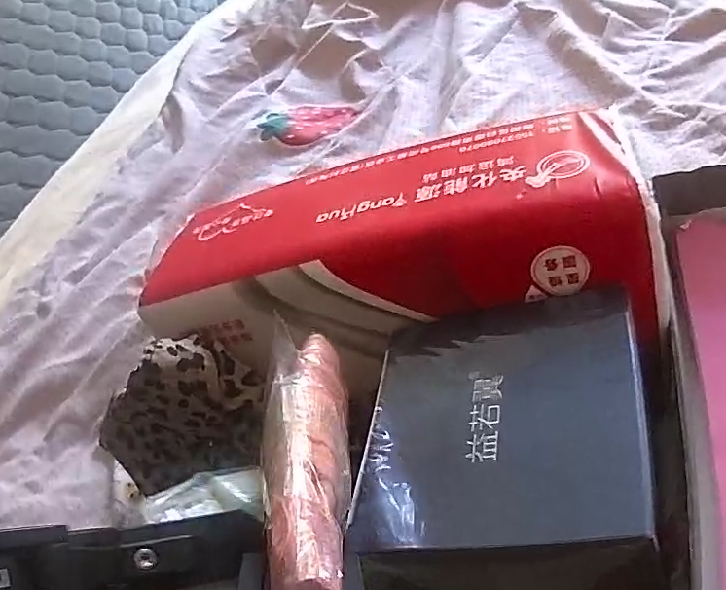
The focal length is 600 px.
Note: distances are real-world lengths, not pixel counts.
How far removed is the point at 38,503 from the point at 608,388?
279 mm

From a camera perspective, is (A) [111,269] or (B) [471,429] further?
(A) [111,269]

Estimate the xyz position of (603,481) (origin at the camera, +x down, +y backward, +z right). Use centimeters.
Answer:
(3.7, -11.6, 5.2)

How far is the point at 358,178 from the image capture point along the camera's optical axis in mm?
211

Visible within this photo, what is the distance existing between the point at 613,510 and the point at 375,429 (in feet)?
0.226

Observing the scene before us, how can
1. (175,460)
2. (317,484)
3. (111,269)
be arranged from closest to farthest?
(317,484), (175,460), (111,269)

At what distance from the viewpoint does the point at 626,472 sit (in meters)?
0.115

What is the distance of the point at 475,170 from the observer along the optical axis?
0.604ft

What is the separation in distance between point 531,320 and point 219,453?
0.397 ft

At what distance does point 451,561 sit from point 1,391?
363 mm

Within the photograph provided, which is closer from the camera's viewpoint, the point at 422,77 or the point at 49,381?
the point at 49,381

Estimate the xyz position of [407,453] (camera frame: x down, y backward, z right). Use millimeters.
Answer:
(39, -147, 11)

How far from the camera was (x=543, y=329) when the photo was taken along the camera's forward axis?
156 millimetres

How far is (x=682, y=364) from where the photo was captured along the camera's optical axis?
155mm

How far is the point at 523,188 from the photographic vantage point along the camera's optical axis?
16.6 cm

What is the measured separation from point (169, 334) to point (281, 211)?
61mm

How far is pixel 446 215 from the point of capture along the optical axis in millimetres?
171

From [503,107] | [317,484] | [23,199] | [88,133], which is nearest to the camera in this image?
[317,484]

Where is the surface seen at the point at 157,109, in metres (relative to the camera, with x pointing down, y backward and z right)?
(-0.231, -0.671, -0.237)

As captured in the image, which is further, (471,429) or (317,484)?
(471,429)

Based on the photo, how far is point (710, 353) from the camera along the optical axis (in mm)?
181

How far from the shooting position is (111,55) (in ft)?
2.879

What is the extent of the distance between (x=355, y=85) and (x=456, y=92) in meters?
0.121
